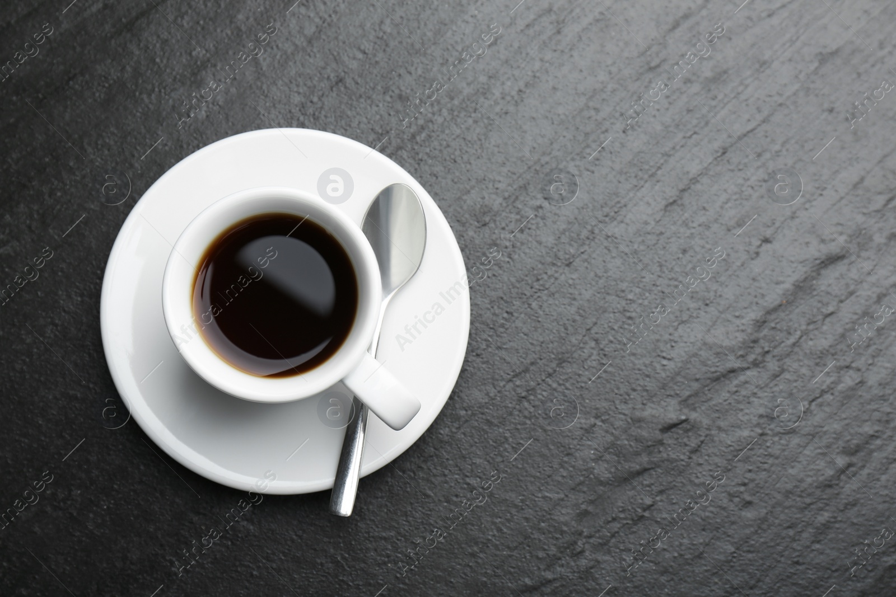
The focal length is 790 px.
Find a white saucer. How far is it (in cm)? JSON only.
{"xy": [293, 424], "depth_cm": 31.3}
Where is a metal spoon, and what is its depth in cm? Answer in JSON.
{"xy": [397, 268], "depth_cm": 31.7}
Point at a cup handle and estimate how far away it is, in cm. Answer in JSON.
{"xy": [382, 393], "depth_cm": 27.6}
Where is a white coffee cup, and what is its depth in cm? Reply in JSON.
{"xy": [313, 379], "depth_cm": 27.5}
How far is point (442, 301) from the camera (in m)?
0.319
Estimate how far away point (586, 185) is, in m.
0.366
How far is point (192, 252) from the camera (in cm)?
27.9
